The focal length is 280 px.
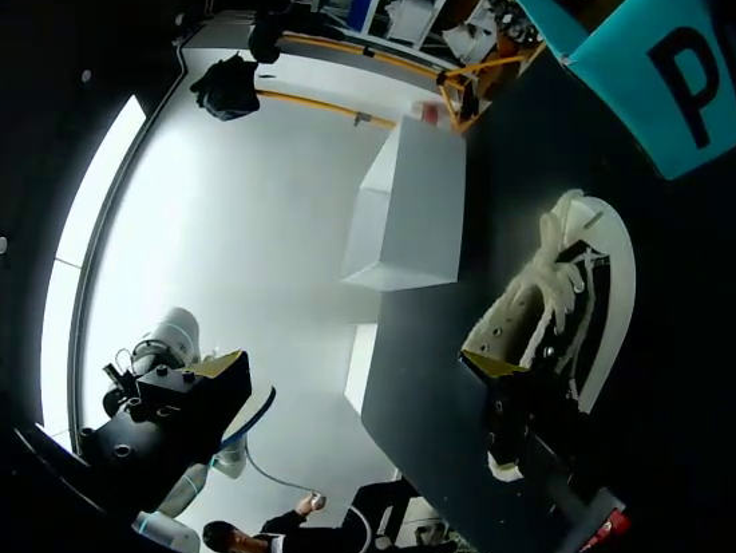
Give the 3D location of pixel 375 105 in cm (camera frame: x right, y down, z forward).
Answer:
(7.6, -144.1, 207.5)

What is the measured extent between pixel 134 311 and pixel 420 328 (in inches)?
69.33

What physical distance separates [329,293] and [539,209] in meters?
1.455

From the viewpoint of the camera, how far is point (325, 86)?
192.7 centimetres

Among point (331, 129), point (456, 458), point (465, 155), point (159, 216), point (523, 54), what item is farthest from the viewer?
point (331, 129)

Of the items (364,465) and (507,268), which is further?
(364,465)

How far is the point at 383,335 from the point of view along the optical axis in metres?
0.760

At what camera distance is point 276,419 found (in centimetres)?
146.2

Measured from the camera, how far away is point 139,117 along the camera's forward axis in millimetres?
1206

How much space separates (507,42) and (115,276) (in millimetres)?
3061

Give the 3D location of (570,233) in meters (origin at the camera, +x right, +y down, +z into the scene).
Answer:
(0.162, -0.031, 0.181)

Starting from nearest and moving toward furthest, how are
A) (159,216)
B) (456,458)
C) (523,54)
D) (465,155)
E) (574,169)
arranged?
(574,169)
(456,458)
(465,155)
(523,54)
(159,216)

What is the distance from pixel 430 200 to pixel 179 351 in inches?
18.84

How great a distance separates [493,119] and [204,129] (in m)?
2.027

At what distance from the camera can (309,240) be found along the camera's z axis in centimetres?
168.1

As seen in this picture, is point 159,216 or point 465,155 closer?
point 465,155

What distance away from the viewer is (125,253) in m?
1.354

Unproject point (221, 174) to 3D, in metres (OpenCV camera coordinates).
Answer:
(-0.966, -0.662, 1.599)

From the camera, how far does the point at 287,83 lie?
1907mm

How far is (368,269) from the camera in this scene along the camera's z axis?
1.623 ft

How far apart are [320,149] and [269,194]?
488mm

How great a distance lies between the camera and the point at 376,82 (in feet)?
5.990

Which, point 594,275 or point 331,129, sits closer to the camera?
point 594,275
